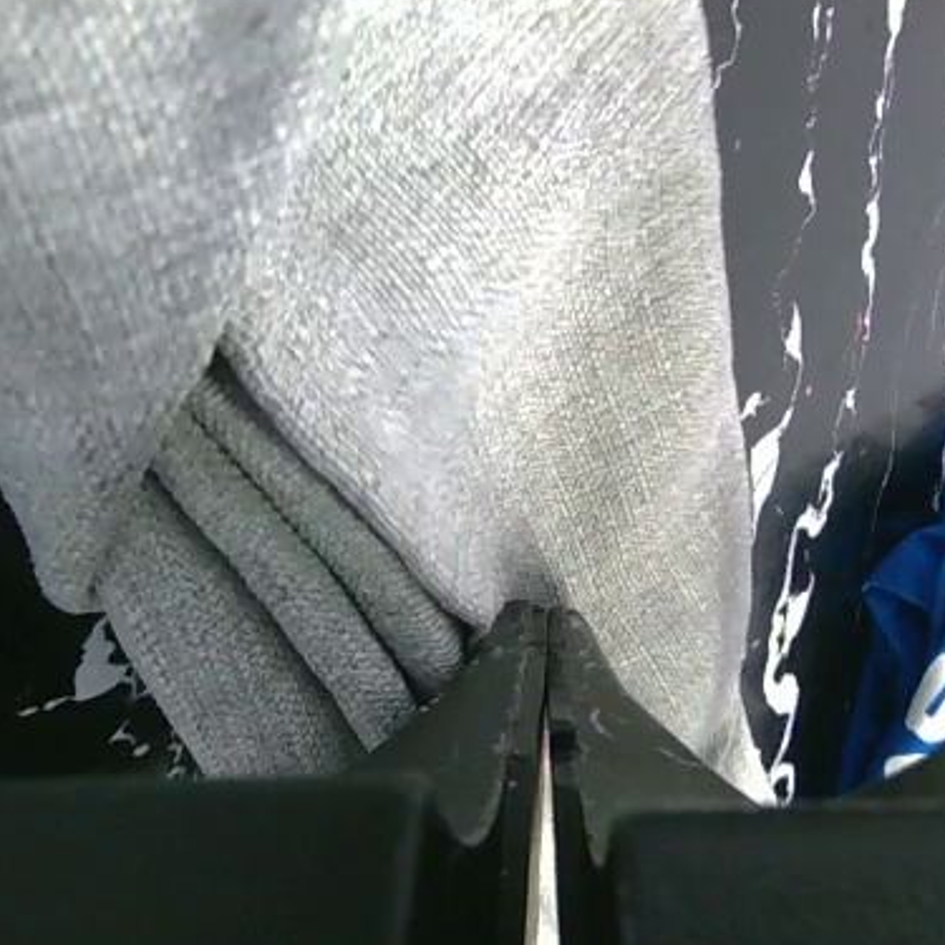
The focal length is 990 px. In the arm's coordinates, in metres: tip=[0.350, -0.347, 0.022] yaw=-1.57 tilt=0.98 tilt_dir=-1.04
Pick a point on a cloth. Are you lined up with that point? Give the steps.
Cloth: pixel (333, 170)
Where the gripper would land if it went straight down: (492, 603)
Gap right in the image ≈ -0.033 m
Gap up in the image ≈ 0.069 m
Image right, in the arm's axes = (cos(yaw), sin(yaw)) = (cos(-1.57), sin(-1.57)) = (0.001, -1.000)
Image up, in the arm's axes = (-sin(yaw), cos(yaw)) = (1.000, 0.001)
Move = gap right × image right + gap up × image up = -0.033 × (0.001, -1.000) + 0.069 × (1.000, 0.001) = (0.069, 0.033) m
Goal = tip + move = (0.350, -0.347) + (0.069, 0.033) = (0.419, -0.314) m
Distance to move = √(0.069² + 0.033²) = 0.076 m
Lined up (within 0.02 m)? 0.076 ≥ 0.02, so no
